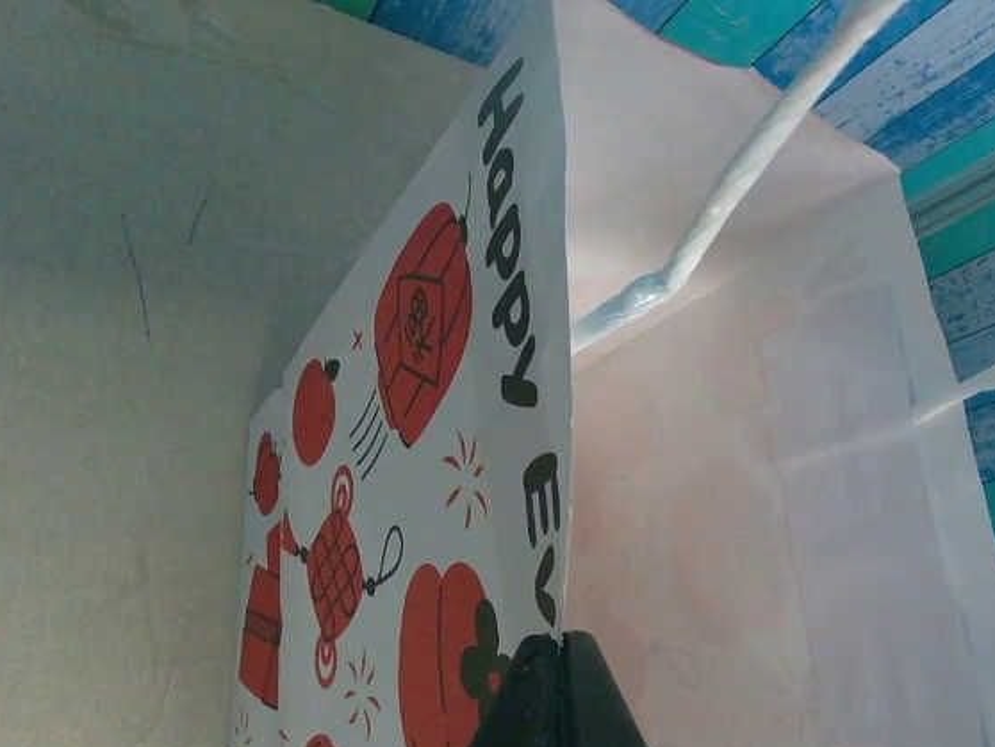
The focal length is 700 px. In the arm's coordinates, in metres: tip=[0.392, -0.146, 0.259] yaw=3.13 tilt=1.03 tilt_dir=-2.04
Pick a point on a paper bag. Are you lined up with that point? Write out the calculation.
Paper bag: at (728, 535)
Spot straight below the gripper: (199, 706)
Error right in the image ~ 0.109 m
Error up in the image ~ 0.047 m
Image right, in the arm's axes = (cos(yaw), sin(yaw)) = (cos(3.13), sin(3.13)) = (-1.000, 0.012)
Image up, in the arm's axes = (-sin(yaw), cos(yaw)) = (-0.012, -1.000)
Move = error right * image right + error up * image up = 0.109 * (-1.000, 0.012) + 0.047 * (-0.012, -1.000) = (-0.110, -0.046) m
Goal = tip + move = (0.392, -0.146) + (-0.110, -0.046) = (0.282, -0.192) m
Length of the move = sqrt((-0.110)**2 + (-0.046)**2) = 0.119 m
Lined up (within 0.02 m)? 0.119 >= 0.02, so no
